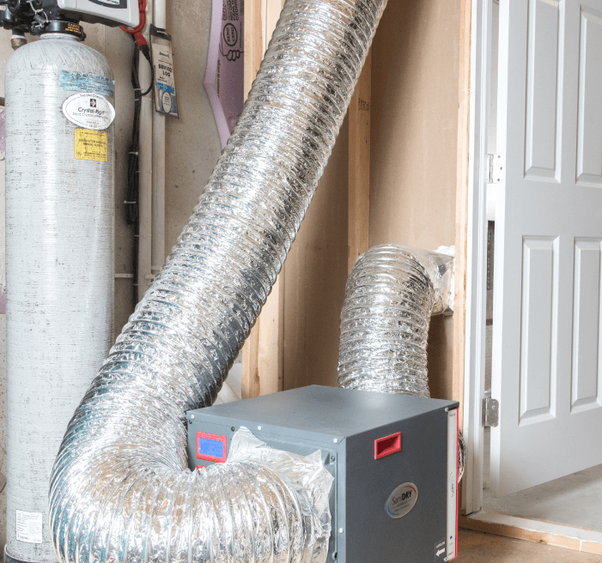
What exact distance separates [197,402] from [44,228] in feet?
2.00

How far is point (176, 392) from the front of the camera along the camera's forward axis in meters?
1.45

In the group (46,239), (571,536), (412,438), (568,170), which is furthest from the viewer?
(568,170)

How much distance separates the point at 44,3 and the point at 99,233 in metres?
0.60

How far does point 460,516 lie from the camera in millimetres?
2188

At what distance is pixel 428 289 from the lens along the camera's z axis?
2.04 m

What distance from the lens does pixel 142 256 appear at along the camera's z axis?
7.90 ft

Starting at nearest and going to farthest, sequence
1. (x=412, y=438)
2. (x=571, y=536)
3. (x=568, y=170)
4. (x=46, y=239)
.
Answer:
1. (x=412, y=438)
2. (x=46, y=239)
3. (x=571, y=536)
4. (x=568, y=170)

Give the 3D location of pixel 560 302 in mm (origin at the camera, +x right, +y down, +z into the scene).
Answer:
(941, 76, 2404)

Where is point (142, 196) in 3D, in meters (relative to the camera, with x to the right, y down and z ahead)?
(-0.57, -0.31, 2.41)

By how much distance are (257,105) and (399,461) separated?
37.8 inches

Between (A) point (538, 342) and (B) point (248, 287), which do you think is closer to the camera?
(B) point (248, 287)

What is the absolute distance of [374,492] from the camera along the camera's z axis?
127 cm

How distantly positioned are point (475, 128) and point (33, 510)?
1.71m

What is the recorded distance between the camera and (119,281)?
238 centimetres

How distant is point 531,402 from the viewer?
2.30 meters

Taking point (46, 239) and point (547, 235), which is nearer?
point (46, 239)

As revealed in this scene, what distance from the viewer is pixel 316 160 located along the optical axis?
1741 millimetres

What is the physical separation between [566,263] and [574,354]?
0.35 meters

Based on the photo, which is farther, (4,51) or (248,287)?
(4,51)

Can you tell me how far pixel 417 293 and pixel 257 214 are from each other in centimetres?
62

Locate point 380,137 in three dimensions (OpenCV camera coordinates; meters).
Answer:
(0.30, -0.54, 2.48)

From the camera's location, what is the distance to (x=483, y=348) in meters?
2.20
